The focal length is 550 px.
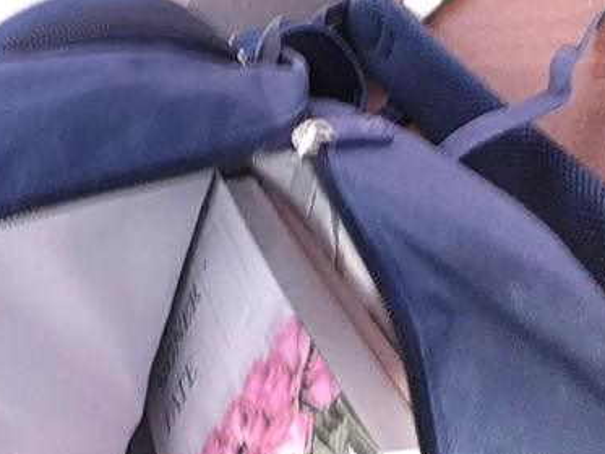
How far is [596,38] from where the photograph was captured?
292 millimetres

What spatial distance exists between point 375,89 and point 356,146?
0.726 ft

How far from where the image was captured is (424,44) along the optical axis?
13.03 inches

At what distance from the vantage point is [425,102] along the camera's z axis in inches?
13.13

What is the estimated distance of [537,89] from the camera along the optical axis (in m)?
0.310

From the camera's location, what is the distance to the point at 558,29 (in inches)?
12.18

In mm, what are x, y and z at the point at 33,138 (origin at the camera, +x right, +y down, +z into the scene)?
(-65, -22, 121)

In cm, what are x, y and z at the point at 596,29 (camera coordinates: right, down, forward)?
(18.2, -12.0, 29.1)

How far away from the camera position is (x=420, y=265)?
15.8 centimetres

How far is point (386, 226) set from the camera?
162 mm

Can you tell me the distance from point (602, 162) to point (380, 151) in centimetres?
17.0

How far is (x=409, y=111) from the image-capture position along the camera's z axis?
1.145 ft

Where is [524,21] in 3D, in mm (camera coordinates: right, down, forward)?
(148, -134, 326)

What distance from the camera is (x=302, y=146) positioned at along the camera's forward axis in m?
0.179
